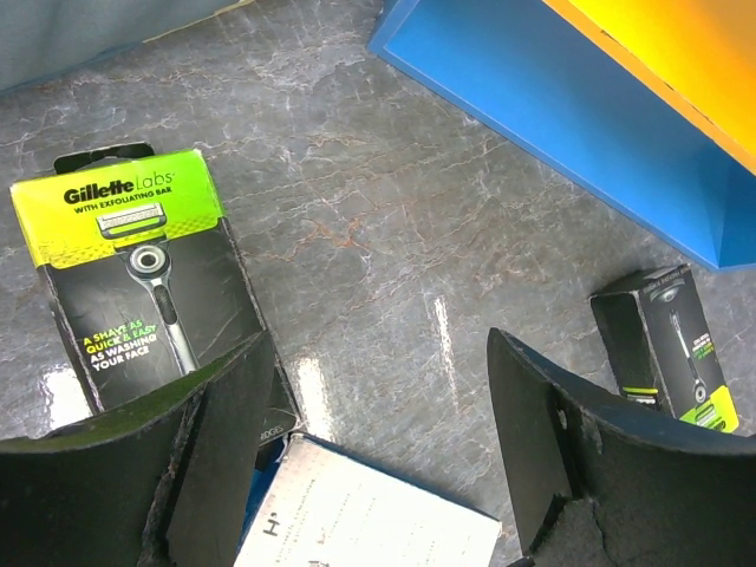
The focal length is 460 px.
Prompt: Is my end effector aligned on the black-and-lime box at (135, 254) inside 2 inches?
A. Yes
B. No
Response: B

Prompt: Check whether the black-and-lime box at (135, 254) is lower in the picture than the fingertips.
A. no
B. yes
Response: A

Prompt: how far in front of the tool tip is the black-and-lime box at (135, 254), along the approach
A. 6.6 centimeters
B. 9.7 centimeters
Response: B

